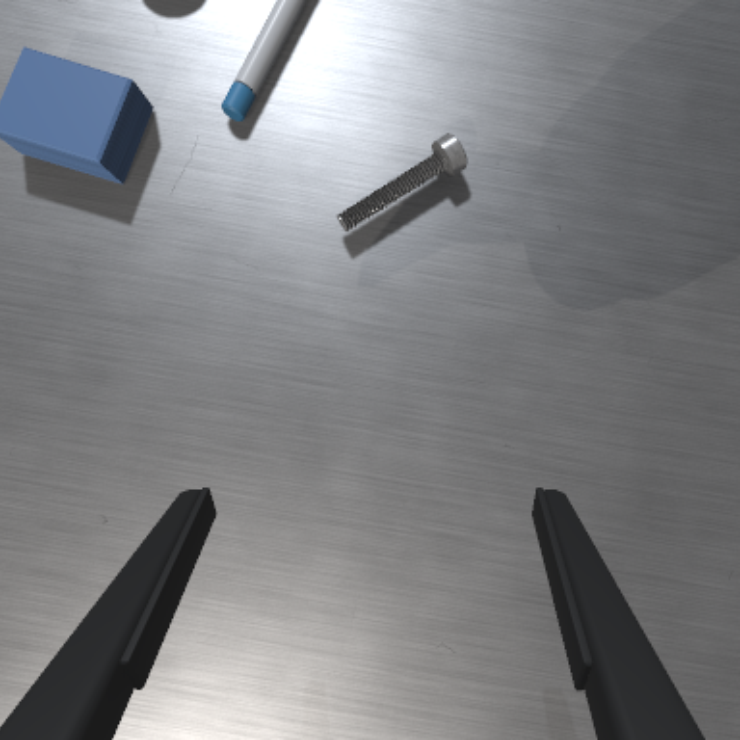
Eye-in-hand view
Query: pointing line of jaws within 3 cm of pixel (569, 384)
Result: no
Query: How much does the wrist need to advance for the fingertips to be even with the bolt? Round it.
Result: Still 12 cm.
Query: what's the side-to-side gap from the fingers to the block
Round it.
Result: Approximately 12 cm to the left.
